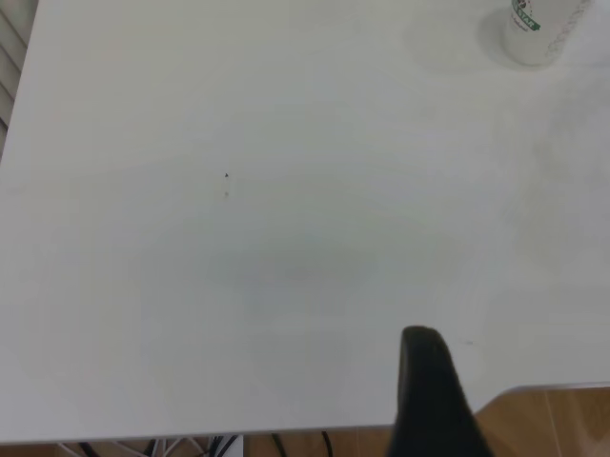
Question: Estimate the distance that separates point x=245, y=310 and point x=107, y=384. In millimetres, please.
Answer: Approx. 125 millimetres

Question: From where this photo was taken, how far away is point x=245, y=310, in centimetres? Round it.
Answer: Approx. 50 centimetres

